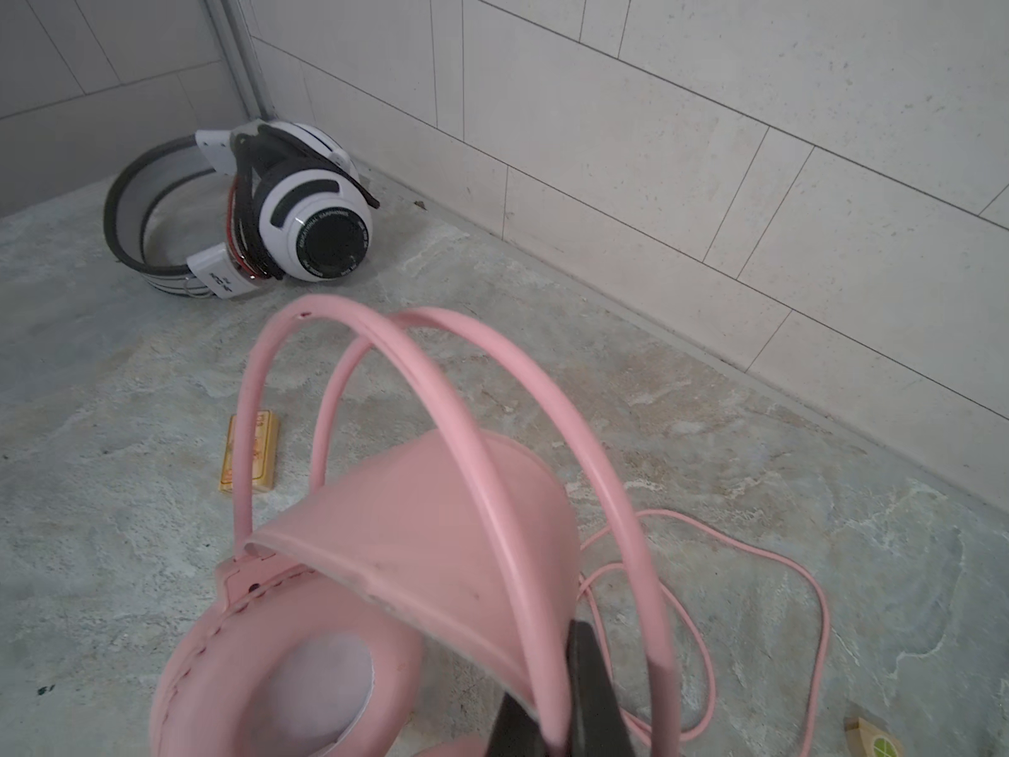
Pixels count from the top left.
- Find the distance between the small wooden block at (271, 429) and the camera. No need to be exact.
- 33 centimetres
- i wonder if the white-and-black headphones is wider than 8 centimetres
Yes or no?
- yes
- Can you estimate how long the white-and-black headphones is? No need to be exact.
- 23 centimetres
